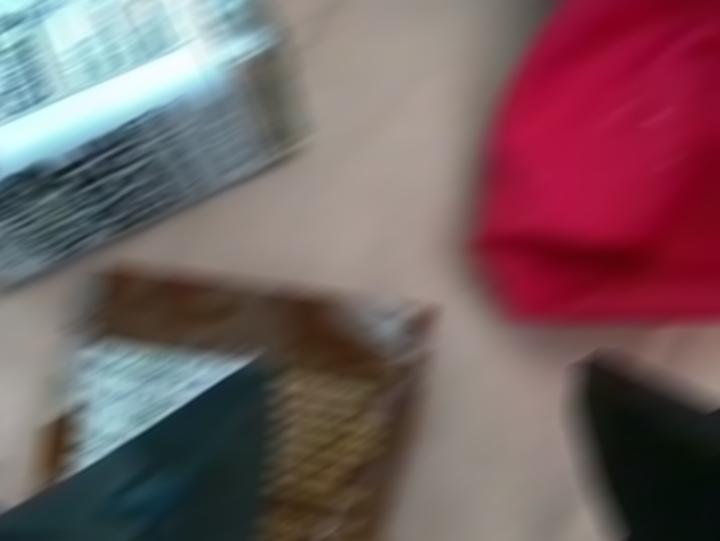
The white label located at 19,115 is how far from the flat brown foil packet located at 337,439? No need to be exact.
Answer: About 0.09 m
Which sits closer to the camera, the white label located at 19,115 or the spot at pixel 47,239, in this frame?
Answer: The white label located at 19,115
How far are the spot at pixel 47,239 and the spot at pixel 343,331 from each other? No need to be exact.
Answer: About 0.07 m
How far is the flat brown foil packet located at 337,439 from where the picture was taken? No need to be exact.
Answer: About 0.14 m
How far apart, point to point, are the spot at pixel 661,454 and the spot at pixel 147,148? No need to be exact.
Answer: About 0.10 m
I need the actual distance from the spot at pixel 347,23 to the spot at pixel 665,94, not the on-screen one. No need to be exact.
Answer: About 0.08 m
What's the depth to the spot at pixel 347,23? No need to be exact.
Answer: About 0.17 m
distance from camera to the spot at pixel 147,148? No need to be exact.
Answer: About 0.13 m
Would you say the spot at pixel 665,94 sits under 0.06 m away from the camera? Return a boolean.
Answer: False
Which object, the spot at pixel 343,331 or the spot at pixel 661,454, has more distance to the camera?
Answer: The spot at pixel 343,331
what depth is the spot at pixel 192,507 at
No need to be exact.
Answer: About 0.07 m
